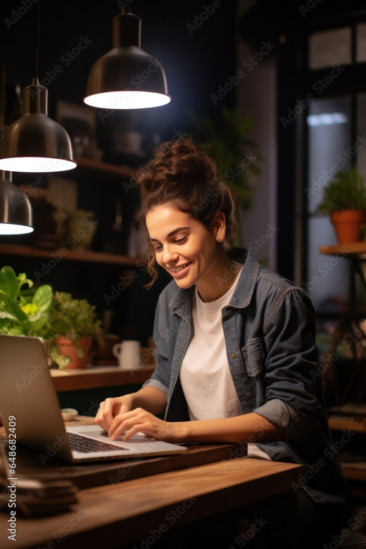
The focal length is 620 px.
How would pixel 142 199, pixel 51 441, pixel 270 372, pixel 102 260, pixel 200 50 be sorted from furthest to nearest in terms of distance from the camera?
pixel 200 50 > pixel 102 260 > pixel 142 199 > pixel 270 372 > pixel 51 441

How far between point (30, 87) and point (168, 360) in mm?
902

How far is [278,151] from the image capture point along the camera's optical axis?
5168mm

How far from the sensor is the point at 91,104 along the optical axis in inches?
70.8

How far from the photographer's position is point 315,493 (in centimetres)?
152

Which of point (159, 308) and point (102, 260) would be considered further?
point (102, 260)

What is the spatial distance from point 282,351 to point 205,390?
300 mm

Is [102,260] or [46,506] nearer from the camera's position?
[46,506]

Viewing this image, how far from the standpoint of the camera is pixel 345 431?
349 cm

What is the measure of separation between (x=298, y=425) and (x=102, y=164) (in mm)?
2877

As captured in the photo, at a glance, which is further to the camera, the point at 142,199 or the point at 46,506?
the point at 142,199

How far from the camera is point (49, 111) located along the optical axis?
3885 mm

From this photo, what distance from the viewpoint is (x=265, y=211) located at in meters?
5.20

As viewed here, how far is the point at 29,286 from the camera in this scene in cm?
269

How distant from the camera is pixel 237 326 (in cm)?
167

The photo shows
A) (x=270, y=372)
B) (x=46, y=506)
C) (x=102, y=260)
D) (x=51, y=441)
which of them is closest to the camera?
(x=46, y=506)

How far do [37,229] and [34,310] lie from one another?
1.10m

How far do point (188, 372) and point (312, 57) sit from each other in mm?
4123

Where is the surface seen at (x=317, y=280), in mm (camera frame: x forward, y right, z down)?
(5031, 1088, 47)

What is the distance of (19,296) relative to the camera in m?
2.78

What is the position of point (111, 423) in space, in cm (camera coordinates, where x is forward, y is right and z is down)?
(139, -16, 33)

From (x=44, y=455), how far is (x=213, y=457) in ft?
1.12

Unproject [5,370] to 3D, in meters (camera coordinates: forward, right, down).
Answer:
(1.23, -0.35, 0.19)
